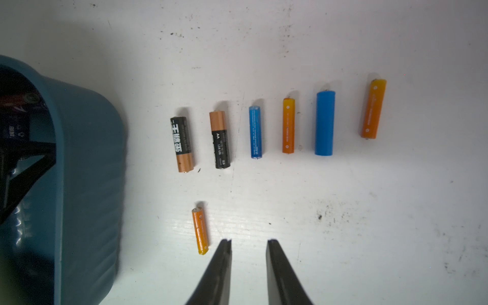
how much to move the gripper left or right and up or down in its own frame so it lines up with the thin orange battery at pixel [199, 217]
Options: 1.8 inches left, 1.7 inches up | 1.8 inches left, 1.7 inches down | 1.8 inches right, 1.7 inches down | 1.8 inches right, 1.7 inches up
1.8 inches left, 1.7 inches down
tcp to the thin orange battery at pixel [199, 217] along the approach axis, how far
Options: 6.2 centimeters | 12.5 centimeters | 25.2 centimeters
6.2 centimeters
